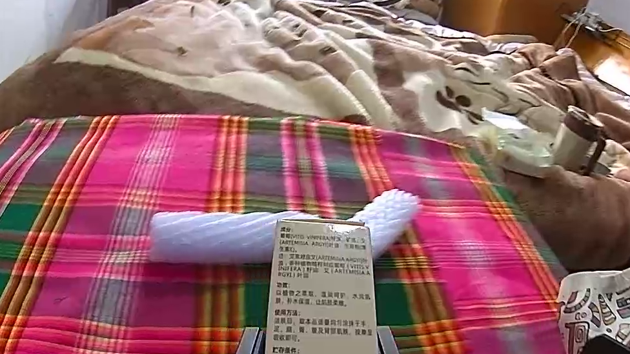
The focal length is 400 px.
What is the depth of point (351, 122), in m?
0.598
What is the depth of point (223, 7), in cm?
111.7
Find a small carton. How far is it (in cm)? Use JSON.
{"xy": [323, 338], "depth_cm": 10.0}
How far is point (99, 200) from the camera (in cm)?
28.3
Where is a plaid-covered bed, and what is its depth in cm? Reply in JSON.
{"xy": [66, 332], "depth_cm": 19.6}
